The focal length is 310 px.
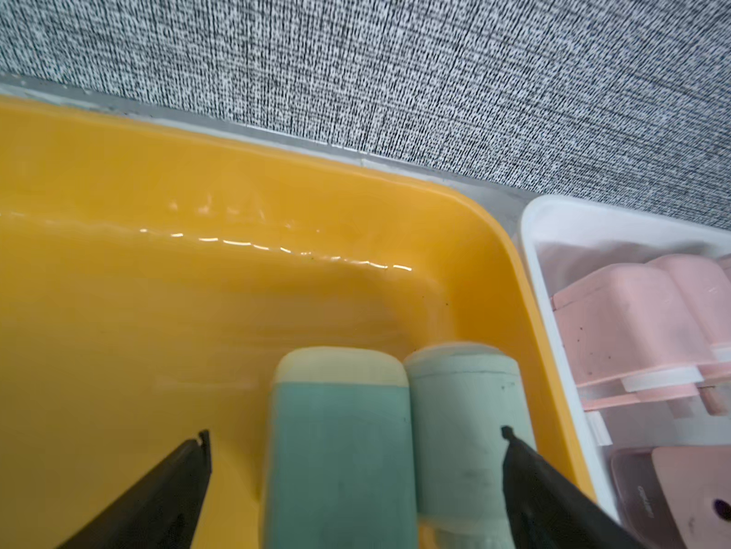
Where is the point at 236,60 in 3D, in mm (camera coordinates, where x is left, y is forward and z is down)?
(113, 262, -174)

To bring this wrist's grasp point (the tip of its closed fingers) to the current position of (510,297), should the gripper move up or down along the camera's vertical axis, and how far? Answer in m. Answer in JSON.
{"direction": "up", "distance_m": 0.039}

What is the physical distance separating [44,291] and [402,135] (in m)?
0.309

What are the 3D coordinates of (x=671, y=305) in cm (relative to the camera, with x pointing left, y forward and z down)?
(-18.4, 19.5, 1.8)

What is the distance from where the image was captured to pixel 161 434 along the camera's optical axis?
15.0 centimetres

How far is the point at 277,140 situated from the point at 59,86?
0.189m

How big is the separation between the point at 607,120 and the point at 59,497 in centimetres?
49.7

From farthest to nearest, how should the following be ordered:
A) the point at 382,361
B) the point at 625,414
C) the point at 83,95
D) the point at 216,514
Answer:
1. the point at 83,95
2. the point at 625,414
3. the point at 216,514
4. the point at 382,361

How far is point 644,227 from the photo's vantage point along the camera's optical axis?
258 millimetres

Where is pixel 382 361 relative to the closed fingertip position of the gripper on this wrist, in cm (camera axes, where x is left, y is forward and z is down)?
(-1.2, 2.9, -1.9)

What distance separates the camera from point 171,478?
0.073 metres

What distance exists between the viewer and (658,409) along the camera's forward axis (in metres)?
0.245

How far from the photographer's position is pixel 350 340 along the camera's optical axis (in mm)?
203

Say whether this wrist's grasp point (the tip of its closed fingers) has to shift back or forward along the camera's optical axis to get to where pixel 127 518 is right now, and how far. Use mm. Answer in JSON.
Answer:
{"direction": "back", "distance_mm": 35}

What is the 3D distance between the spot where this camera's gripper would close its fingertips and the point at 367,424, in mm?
17

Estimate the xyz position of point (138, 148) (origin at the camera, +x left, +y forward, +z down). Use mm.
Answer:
(122, 157, -63)

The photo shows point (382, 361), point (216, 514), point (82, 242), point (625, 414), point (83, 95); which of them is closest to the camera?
point (382, 361)

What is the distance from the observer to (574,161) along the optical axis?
36.1 centimetres

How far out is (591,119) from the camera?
327 millimetres

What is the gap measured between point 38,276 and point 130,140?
9.4cm

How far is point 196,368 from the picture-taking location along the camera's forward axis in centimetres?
16.8

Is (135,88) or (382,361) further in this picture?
(135,88)

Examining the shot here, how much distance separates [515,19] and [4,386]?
0.406m

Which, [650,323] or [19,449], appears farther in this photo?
[650,323]

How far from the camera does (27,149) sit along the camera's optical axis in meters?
0.150

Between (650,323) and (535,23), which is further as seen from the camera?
(535,23)

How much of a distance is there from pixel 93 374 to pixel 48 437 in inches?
1.18
